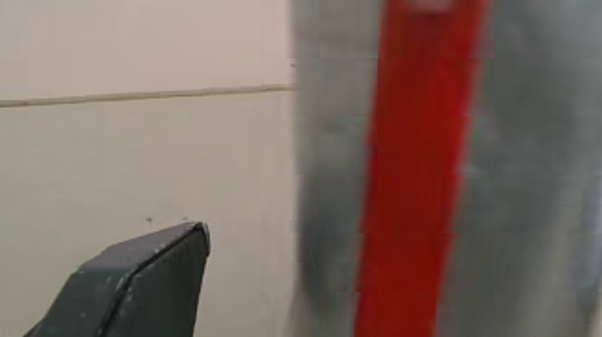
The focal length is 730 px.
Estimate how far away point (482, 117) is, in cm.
7.5
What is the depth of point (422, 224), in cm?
8.1
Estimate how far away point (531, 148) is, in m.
0.076
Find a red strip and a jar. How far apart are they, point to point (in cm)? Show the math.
Red strip: at (409, 239), depth ≈ 8.3 cm
Jar: at (522, 130), depth ≈ 7.5 cm
Difference in the image plane ≈ 1.6 cm
Depth difference = 8.3 - 7.5 = 0.8 cm
Straight-line distance = √(difference in the image plane² + depth difference²) = √(1.6² + 0.8²) = 1.8 cm
